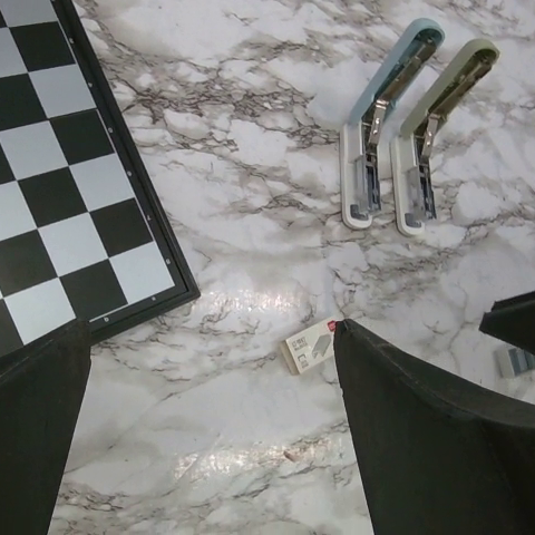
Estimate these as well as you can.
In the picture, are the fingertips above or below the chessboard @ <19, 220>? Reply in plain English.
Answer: In the picture, the fingertips are below the chessboard @ <19, 220>.
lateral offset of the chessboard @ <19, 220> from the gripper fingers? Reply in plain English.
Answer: The left/right gap between the gripper fingers and the chessboard measures 13.4 cm to the left.
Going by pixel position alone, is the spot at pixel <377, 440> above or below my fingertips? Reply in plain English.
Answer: In the picture, the spot at pixel <377, 440> is below the fingertips.
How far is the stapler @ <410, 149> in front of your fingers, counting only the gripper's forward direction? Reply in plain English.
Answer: Depth-wise, along the approach, the stapler @ <410, 149> lies in front of the fingers by 28.3 cm.
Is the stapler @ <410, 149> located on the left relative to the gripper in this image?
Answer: No
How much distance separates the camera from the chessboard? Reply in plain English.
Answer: The chessboard has a depth from the camera of 28.7 cm.
